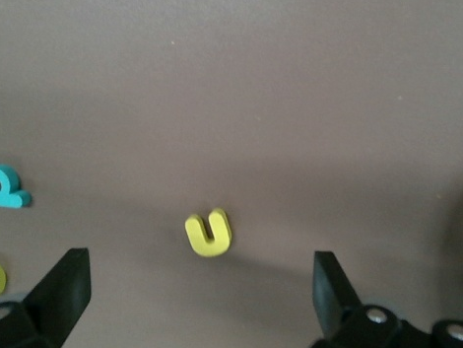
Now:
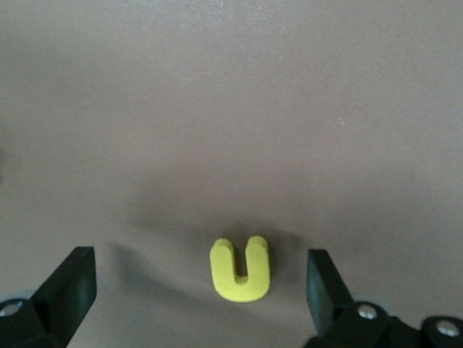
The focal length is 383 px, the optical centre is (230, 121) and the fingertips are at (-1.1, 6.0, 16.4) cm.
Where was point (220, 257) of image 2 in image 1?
[193, 227]
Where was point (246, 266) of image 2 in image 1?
[211, 230]
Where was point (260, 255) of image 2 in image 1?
[219, 220]
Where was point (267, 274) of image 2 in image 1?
[226, 233]
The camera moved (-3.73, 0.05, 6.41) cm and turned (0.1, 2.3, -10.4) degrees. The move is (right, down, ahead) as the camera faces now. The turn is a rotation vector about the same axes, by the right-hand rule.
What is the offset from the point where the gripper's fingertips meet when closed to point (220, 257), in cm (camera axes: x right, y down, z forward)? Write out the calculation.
Match in image 1: (193, 227)
Lens distortion: small
With the camera's turn undone = (193, 227) rotated by (-0.1, -2.3, 10.4) degrees = (159, 218)
Parallax in x = 159 - 220 = -61 px
Pixels from centre = 159 - 230 = -71 px
Depth = (focal length * move right - pixels from centre * move ahead) / parallax = (383 * (-3.73) - (-71) * 6.41) / (-61) = (-1428.59 - (-455.11)) / (-61) = -973.48 / (-61) = 16.0 cm
Right of the camera = (x - centre x) * depth / focal length = (220 - 230) * 16.0 / 383 = -0.4 cm
Down from the camera = (y - centre y) * depth / focal length = (257 - 121) * 16.0 / 383 = 5.7 cm
From the fingertips = (right, down, depth) - fingertips = (-0.4, 5.7, 16.0) - (-1.1, 6.0, 16.4) = (0.7, -0.3, -0.4) cm
Between the fingers? yes
